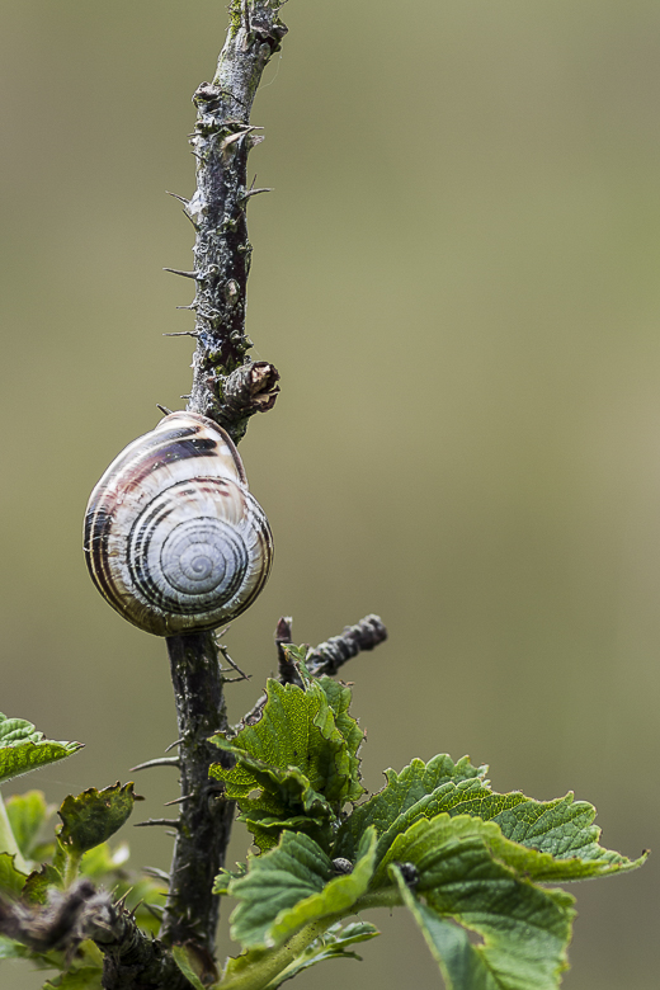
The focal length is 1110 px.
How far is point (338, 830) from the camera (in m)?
0.098
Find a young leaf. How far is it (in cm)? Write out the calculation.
Pixel: (293, 762)
Opposite edges: (259, 847), (326, 686)
Size in pixels = √((326 − 259)² + (847 − 686)²) = 174 px
Actual size ≈ 1.5 cm
Distance from the camera = focal length × actual size / size in pixels = 1110 × 1.5 / 174 = 9.6 cm
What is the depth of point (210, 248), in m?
0.109
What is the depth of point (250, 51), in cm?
10.6
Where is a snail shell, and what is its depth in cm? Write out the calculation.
Pixel: (177, 529)
Opposite edges: (174, 413), (179, 631)
Size in pixels = √((179 − 174)² + (631 − 413)²) = 218 px
Actual size ≈ 2.3 cm
Distance from the camera = focal length × actual size / size in pixels = 1110 × 2.3 / 218 = 11.7 cm
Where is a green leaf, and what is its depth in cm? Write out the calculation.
Pixel: (486, 805)
Opposite edges: (362, 805), (641, 858)
Size in pixels = √((641 − 362)² + (858 − 805)²) = 284 px
Actual size ≈ 2.5 cm
Distance from the camera = focal length × actual size / size in pixels = 1110 × 2.5 / 284 = 9.8 cm
